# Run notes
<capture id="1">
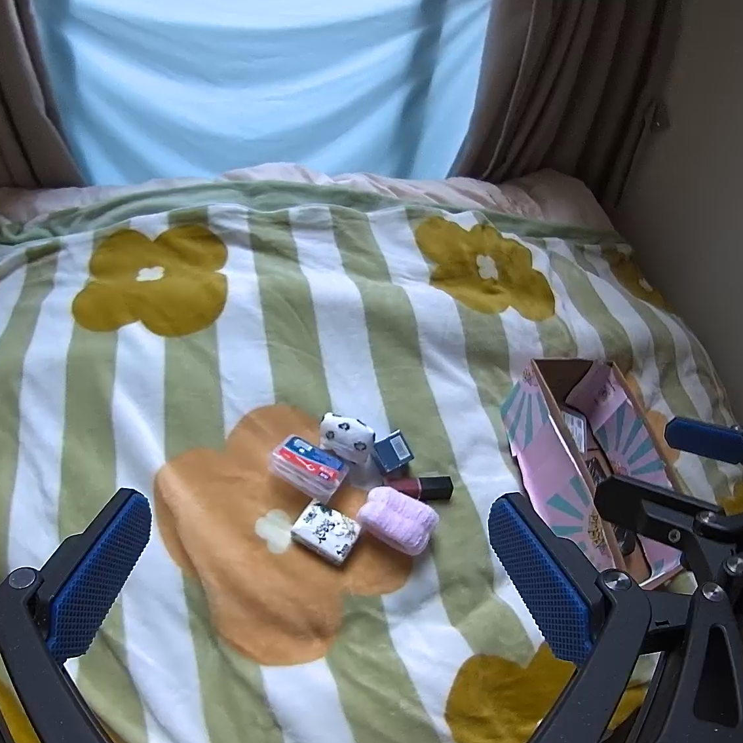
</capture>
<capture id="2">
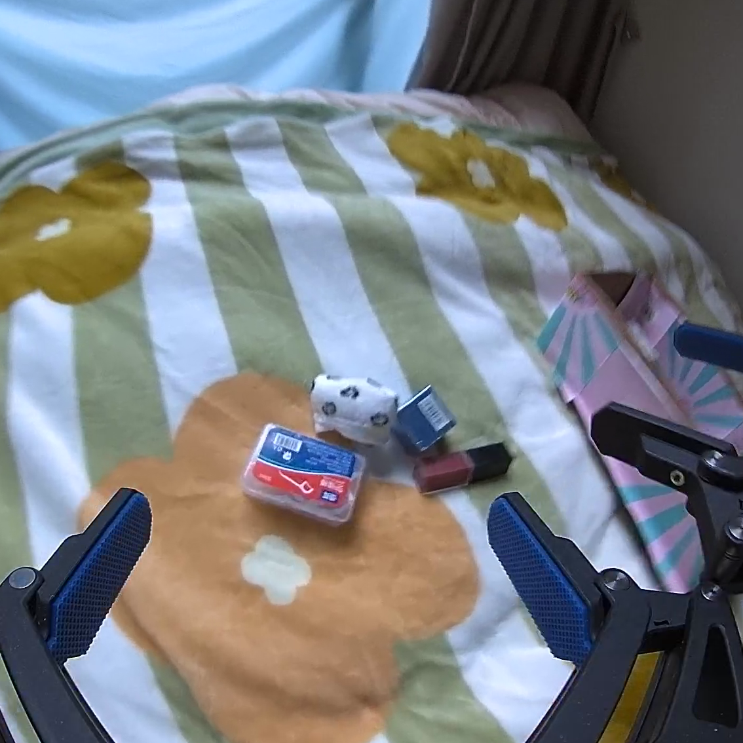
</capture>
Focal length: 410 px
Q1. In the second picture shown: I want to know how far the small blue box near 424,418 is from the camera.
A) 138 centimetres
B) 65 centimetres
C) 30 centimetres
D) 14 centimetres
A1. C

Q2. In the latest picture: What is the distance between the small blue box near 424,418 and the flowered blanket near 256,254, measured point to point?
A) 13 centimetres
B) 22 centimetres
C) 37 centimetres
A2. B

